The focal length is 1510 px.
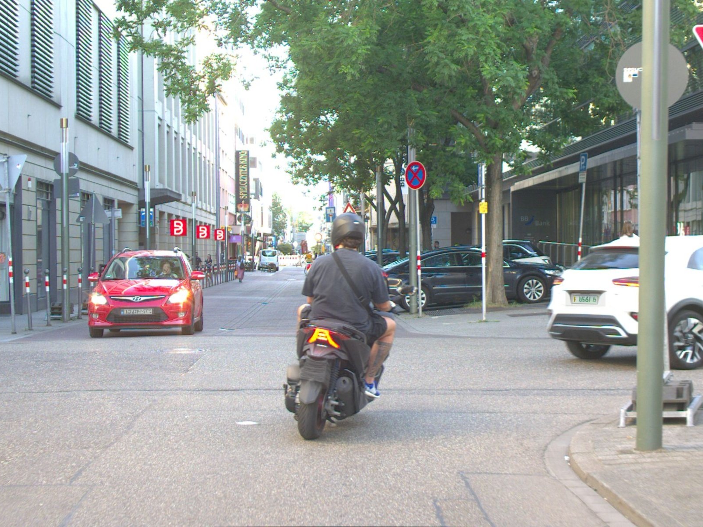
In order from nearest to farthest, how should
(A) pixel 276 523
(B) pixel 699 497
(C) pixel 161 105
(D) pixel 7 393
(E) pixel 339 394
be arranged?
(A) pixel 276 523 → (B) pixel 699 497 → (E) pixel 339 394 → (D) pixel 7 393 → (C) pixel 161 105

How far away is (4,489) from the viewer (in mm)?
9179

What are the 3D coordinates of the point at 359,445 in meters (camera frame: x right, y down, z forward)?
(0.06, 1.33, 11.10)

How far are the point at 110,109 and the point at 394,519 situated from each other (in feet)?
146

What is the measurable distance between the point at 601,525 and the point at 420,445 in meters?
3.09

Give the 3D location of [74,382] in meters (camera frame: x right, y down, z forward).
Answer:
(-2.96, 1.27, 16.06)

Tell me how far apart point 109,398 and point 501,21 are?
13.0 metres

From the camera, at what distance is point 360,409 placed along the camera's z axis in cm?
1103

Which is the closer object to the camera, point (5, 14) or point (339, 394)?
point (339, 394)

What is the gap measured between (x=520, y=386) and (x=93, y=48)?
112 feet

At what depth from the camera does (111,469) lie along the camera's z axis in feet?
32.2

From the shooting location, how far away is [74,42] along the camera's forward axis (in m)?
43.1

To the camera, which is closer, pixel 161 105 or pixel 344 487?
pixel 344 487

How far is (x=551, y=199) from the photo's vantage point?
61881mm

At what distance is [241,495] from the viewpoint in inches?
353

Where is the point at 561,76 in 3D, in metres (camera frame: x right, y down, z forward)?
(3.89, -3.45, 27.94)

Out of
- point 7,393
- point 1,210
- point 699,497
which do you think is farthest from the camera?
point 1,210

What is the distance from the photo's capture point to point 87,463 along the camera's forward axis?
33.2 ft

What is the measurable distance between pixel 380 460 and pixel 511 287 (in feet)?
73.4

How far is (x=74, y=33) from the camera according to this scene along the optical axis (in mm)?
43135

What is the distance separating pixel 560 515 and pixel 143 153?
5191 cm

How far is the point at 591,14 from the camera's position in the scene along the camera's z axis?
30821 millimetres

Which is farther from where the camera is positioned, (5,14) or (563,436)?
(5,14)
